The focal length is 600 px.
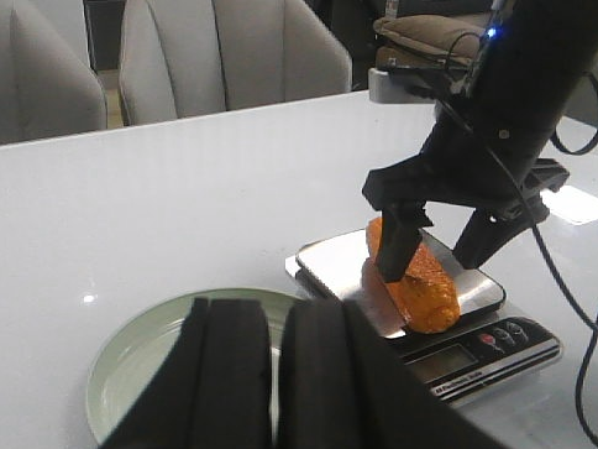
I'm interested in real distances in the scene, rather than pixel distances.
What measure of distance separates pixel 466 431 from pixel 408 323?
1.311 ft

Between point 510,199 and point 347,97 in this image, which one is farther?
point 347,97

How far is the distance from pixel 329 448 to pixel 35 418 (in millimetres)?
398

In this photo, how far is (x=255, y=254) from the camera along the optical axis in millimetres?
609

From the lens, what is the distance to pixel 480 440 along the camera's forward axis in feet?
0.242

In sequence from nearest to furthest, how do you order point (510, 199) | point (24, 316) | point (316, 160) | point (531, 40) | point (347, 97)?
point (531, 40) → point (510, 199) → point (24, 316) → point (316, 160) → point (347, 97)

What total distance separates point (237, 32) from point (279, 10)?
98mm

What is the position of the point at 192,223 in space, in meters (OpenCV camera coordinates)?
(-0.117, -0.001, 0.656)

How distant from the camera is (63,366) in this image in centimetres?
46.1

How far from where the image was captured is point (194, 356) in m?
0.093

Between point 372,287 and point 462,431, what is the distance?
43.4 centimetres

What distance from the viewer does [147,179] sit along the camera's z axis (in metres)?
0.742

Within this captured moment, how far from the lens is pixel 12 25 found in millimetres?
1010

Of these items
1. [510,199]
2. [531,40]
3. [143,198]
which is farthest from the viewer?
[143,198]

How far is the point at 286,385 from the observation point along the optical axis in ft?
0.308

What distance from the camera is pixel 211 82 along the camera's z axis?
1236mm

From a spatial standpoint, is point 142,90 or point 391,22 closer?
point 142,90

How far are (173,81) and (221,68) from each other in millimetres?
118

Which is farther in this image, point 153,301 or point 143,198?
point 143,198

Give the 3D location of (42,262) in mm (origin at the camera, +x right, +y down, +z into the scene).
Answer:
(-247, 37, 580)

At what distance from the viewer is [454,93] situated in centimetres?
38.9

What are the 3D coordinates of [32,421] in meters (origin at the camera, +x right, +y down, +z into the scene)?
(-0.182, 0.134, 0.415)

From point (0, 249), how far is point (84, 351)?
19.2cm
